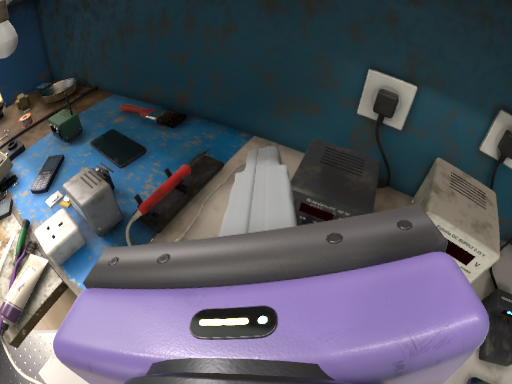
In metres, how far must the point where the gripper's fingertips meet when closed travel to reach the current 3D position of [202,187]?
0.275

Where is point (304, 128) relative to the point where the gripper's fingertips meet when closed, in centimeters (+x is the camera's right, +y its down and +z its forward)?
(8.8, -10.4, 31.2)

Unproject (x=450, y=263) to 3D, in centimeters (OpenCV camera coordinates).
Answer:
(4.5, 1.7, 4.8)

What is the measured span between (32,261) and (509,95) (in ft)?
2.591

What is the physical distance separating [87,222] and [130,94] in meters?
0.498

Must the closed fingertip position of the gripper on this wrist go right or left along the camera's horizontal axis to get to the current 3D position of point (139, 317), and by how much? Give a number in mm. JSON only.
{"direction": "left", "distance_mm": 36}

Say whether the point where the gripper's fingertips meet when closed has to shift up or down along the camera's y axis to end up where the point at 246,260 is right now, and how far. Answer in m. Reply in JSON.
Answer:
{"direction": "down", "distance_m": 0.039}

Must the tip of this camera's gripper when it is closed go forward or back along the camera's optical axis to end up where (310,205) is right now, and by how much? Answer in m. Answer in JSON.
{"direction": "forward", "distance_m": 0.144}

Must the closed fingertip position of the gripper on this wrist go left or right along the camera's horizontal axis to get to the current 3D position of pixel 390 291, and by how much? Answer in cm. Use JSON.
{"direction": "right", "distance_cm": 2.1}

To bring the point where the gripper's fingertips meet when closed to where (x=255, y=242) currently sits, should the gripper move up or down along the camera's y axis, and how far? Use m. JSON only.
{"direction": "down", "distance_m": 0.035}

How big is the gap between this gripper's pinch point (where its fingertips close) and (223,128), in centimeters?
42.8

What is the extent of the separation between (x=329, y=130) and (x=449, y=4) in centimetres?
31.5

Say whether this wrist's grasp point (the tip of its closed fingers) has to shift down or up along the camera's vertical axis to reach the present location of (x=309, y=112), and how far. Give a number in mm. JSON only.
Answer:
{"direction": "up", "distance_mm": 128}

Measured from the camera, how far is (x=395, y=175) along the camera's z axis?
0.456 metres

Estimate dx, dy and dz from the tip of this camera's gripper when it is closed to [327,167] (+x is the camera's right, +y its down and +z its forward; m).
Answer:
(0.093, -0.014, 0.172)

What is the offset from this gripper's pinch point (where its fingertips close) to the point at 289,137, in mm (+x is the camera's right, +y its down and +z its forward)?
(62, -91, 343)

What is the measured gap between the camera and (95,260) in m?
0.328

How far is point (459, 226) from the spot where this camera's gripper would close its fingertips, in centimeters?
25.0

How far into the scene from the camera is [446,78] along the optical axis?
0.302 metres

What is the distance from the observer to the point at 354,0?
30.1 centimetres
